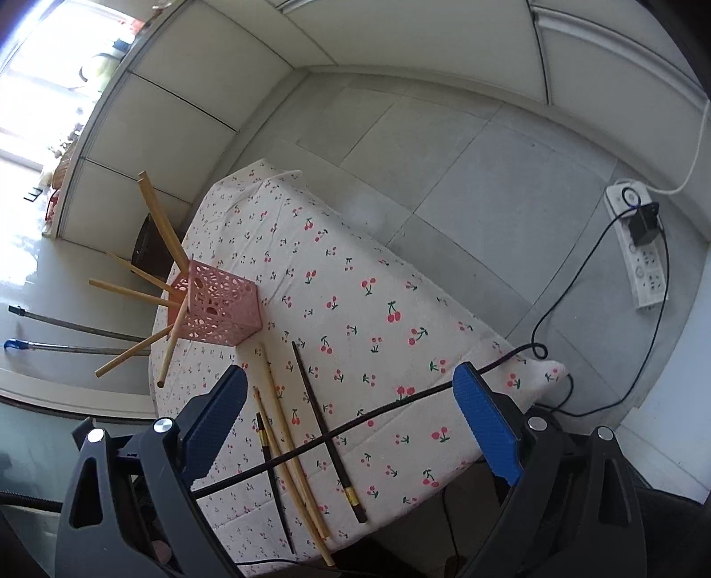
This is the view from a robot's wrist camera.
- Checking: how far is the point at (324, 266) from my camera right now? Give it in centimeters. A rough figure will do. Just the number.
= 28
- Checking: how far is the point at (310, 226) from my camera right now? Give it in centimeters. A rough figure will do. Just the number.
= 31
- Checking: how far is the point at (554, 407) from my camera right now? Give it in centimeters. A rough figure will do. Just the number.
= 31
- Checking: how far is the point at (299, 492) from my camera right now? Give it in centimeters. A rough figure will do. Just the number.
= 24
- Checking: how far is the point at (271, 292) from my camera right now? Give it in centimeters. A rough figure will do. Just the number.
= 32
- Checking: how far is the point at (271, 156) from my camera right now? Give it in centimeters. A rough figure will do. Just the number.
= 93
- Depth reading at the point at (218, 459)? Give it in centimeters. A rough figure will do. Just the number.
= 33
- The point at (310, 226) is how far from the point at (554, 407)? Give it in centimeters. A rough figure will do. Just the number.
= 44
